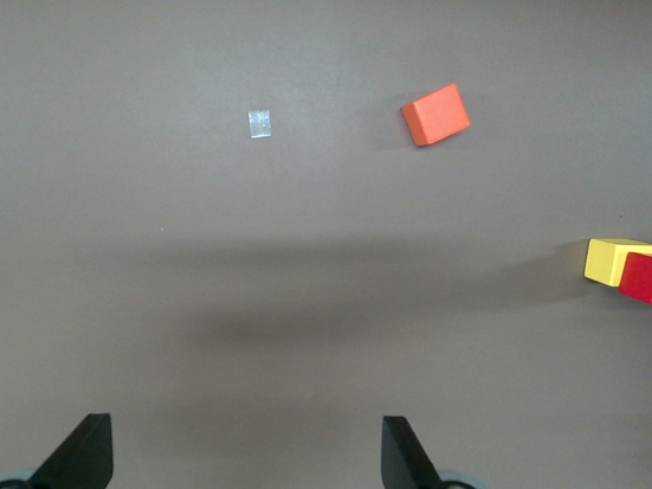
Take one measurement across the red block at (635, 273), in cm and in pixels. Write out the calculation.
Physical span ≈ 5.0 cm
Endpoints: (635, 253), (635, 298)
Apparent span = 298 − 253 = 45 px
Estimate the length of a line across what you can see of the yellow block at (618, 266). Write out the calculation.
Physical span ≈ 5.2 cm
Endpoints: (618, 239), (618, 284)
Apparent span = 284 − 239 = 45 px
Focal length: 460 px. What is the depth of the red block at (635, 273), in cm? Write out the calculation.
Depth = focal length × physical span ÷ apparent span = 460 × 5.0 ÷ 45 = 51.1 cm
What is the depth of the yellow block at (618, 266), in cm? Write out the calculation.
Depth = focal length × physical span ÷ apparent span = 460 × 5.2 ÷ 45 = 53.2 cm
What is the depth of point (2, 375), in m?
0.598
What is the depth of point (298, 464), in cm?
62.3
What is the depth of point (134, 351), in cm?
59.1
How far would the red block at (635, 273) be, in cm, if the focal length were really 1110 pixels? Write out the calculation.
Depth = focal length × physical span ÷ apparent span = 1110 × 5.0 ÷ 45 = 123.3 cm
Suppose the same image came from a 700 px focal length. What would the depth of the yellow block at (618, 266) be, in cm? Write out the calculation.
Depth = focal length × physical span ÷ apparent span = 700 × 5.2 ÷ 45 = 80.9 cm
